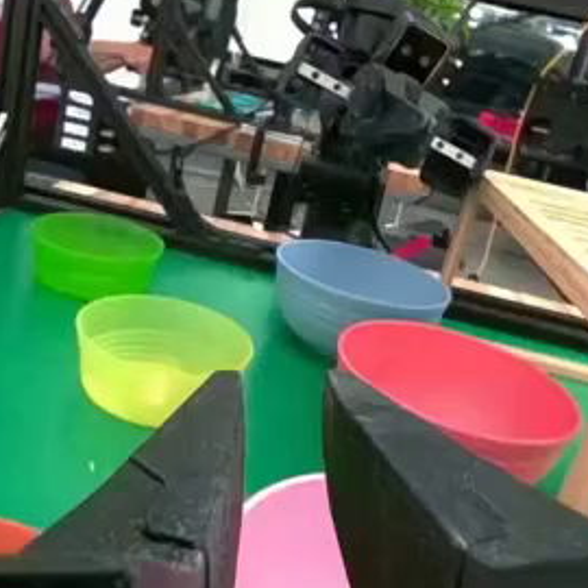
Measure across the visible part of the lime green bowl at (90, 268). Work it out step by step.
Real span: about 10.5 cm
Opposite edges: (35, 256), (160, 256)
Span in pixels = 160 - 35 = 125 px
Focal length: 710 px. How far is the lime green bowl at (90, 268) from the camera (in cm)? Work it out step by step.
Distance = focal length * real span / span in pixels = 710 * 10.5 / 125 = 59.6 cm
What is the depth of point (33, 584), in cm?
3.4
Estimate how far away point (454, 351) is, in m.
0.495
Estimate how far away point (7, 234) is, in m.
0.718
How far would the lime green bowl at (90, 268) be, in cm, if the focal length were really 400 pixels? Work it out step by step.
Distance = focal length * real span / span in pixels = 400 * 10.5 / 125 = 33.6 cm
